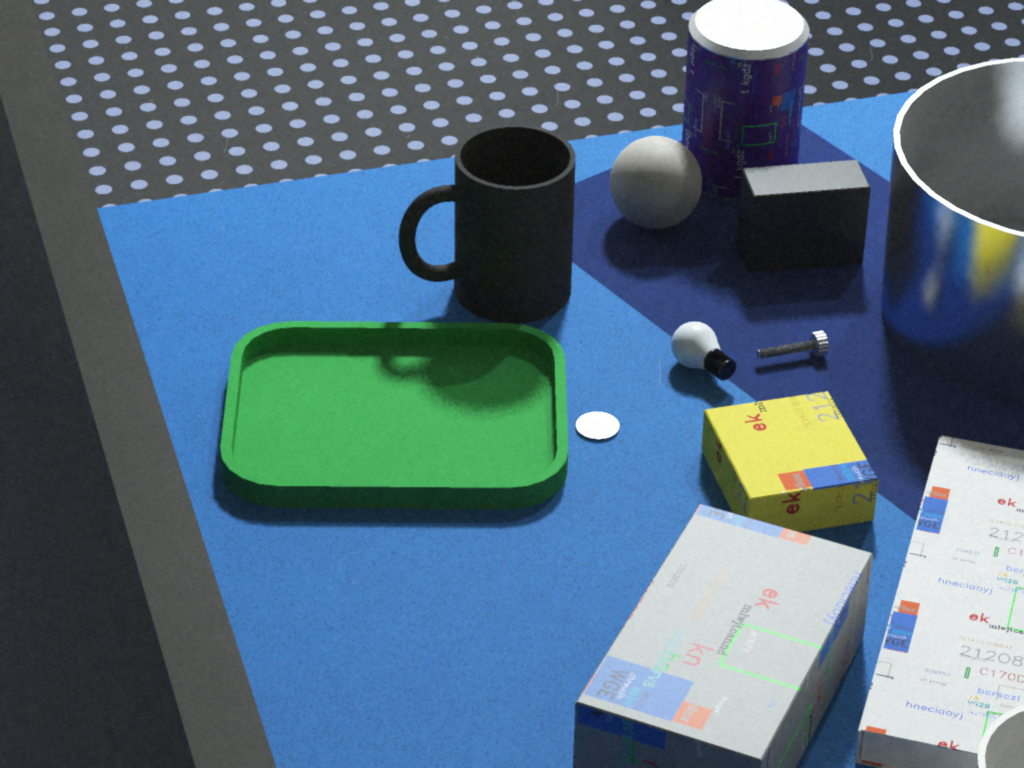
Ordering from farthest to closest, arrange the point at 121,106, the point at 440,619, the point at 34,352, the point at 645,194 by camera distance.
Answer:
the point at 121,106
the point at 645,194
the point at 440,619
the point at 34,352

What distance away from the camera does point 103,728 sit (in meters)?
1.015

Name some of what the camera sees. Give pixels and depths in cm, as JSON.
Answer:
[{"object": "box", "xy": [803, 216], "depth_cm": 175.5}, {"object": "mug", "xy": [505, 224], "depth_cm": 168.8}]

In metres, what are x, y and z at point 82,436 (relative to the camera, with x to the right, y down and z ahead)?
(-0.134, 0.016, 0.917)

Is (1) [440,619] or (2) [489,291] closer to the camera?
(1) [440,619]

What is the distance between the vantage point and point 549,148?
1727mm

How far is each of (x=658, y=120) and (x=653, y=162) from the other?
4.798 feet

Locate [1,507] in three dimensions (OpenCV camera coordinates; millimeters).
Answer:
(-241, 58, 1387)

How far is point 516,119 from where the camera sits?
322.4cm

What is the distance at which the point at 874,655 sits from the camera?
59.14 inches

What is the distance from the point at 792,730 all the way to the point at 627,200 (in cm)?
47.3

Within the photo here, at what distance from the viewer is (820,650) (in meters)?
1.419

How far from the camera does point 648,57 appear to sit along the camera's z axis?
3.335 meters

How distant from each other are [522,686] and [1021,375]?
37.1 cm

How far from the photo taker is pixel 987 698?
4.738 feet

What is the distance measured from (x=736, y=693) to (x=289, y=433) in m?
0.357

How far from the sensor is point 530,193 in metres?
1.676

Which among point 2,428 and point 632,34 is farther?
point 632,34
